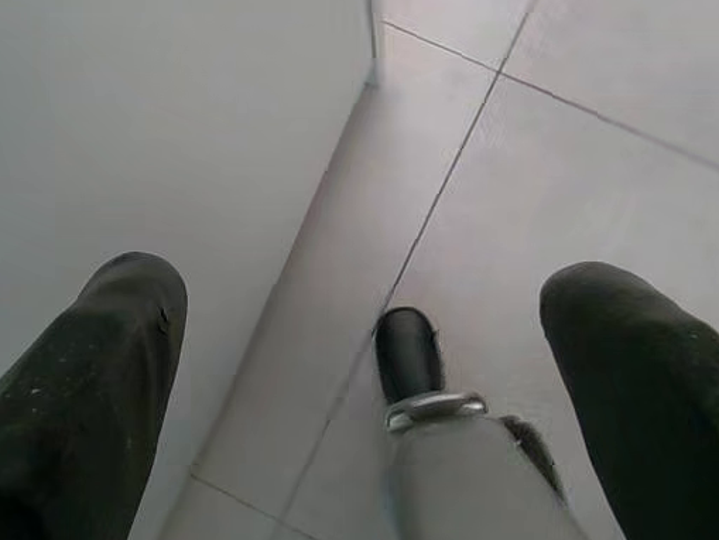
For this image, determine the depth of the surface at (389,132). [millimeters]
635

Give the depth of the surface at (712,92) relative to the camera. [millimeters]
609

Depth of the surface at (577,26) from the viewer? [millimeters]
614

